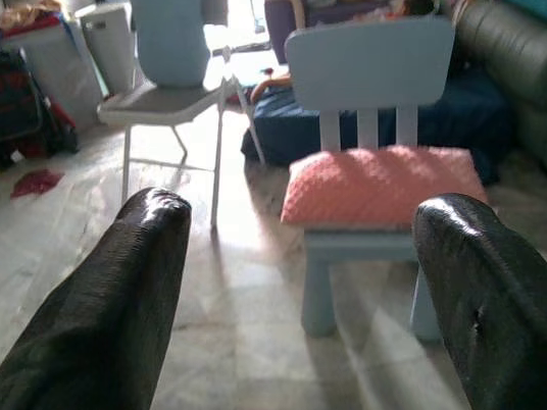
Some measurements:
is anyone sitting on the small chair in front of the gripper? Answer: No, nobody is sitting on it.
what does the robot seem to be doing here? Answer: approaching the small chair with its gripper open, maybe to pick up or place something
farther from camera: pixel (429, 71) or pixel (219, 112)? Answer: Pixel (219, 112)
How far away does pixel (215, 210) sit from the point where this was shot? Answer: 1370 millimeters
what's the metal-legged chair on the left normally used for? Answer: sitting on
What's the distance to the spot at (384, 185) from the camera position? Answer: 844 millimeters
